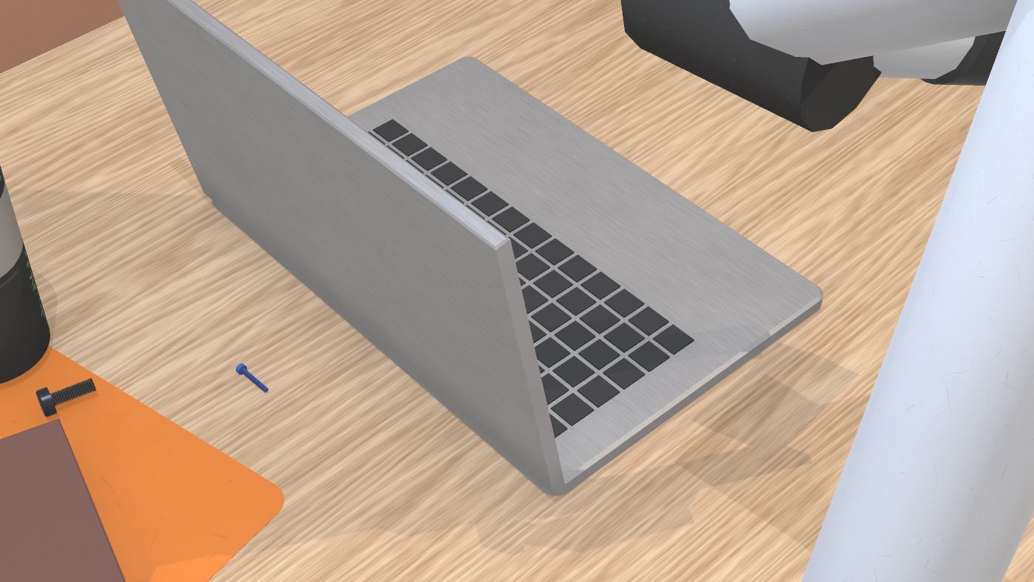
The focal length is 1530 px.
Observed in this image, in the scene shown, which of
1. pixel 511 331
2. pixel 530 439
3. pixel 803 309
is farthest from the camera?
pixel 803 309

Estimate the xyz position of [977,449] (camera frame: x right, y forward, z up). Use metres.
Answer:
(0.117, 0.389, -0.040)

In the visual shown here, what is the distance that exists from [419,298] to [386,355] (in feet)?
0.384

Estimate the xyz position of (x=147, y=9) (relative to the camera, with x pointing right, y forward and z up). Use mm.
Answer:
(-188, 778, 143)

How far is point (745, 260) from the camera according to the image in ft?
2.886

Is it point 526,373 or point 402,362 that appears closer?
point 526,373

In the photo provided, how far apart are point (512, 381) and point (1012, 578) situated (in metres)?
0.262

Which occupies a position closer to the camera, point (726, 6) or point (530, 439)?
point (726, 6)

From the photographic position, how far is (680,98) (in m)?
1.010

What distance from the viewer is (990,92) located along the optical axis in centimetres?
36.4

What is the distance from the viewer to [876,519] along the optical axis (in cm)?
41.4

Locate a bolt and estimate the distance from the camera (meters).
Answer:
[62, 396], 0.807 meters

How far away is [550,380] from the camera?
0.811m

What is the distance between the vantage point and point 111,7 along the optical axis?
119.7cm

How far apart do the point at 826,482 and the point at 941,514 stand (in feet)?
1.251

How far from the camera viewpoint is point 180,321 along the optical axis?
860 millimetres

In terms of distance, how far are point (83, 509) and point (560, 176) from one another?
0.353 m

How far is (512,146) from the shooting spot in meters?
0.954
